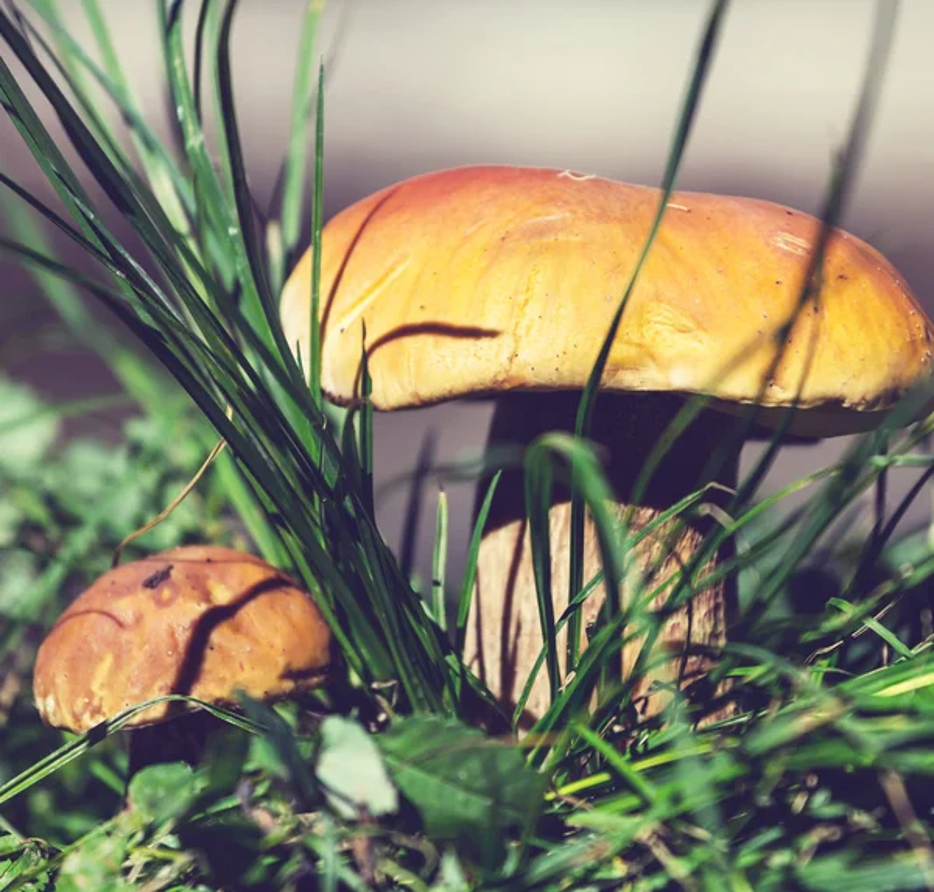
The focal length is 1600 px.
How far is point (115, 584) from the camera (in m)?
0.275
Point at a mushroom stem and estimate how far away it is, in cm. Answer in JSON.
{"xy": [654, 554], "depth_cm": 29.0}
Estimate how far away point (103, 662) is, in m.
0.264
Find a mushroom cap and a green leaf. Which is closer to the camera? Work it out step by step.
Mushroom cap: at (179, 640), depth ≈ 26.5 cm
Green leaf: at (463, 783), depth ≈ 23.4 cm
Compare the depths: 23.4 < 26.5
Closer to the camera: green leaf
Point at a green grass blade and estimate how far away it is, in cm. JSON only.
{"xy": [472, 564], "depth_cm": 26.7}
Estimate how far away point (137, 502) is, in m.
0.369
